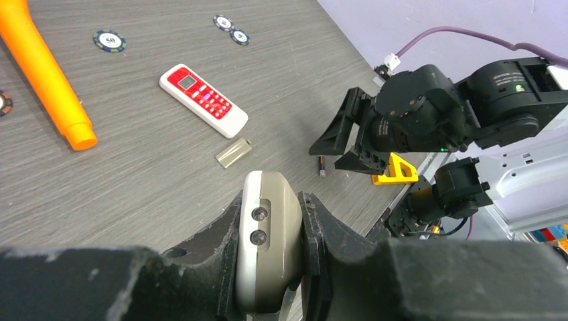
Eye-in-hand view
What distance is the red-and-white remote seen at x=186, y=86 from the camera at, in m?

Roughly 0.421 meters from the viewpoint.

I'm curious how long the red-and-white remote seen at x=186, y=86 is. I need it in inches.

It measures roughly 5.3 inches.

